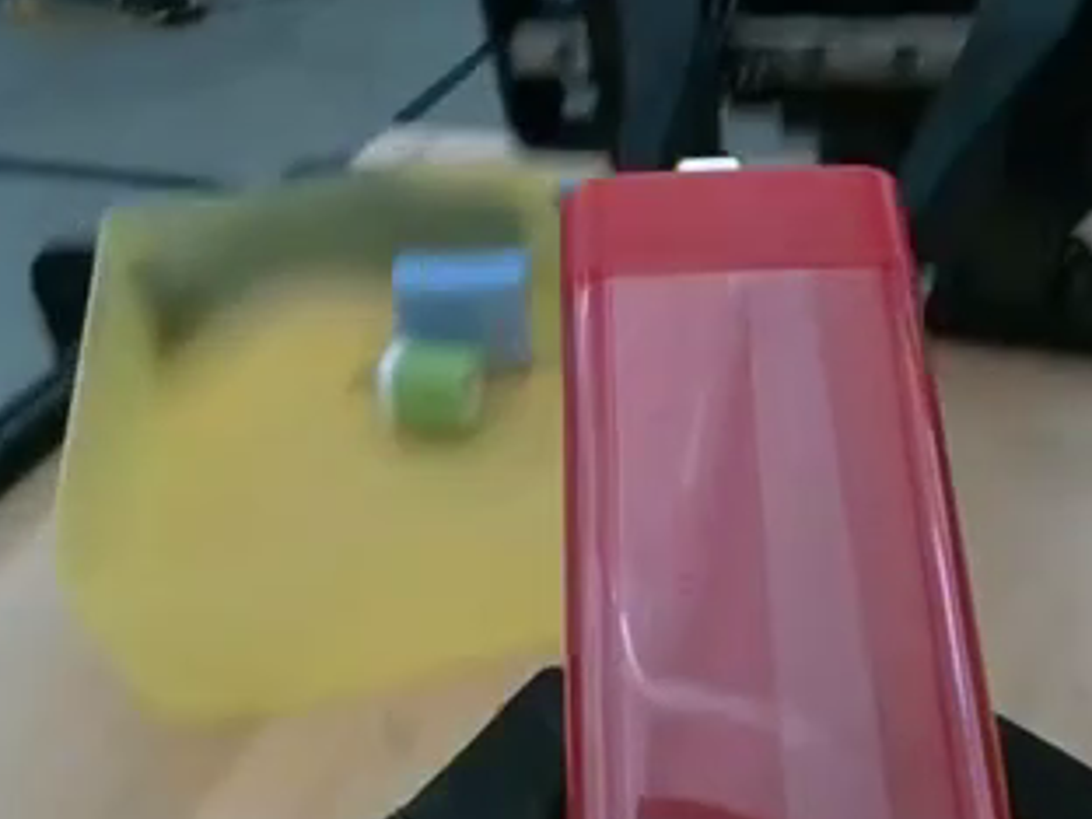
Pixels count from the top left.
1. What's the z-distance of the light blue block seen at (456, 288) from the camera?
around 45.9 centimeters
2. how big is the light blue block seen at (456, 288) lengthwise
around 5.2 centimeters
3. Would you say the light blue block seen at (456, 288) is wider than 5 centimeters? (yes/no)
no
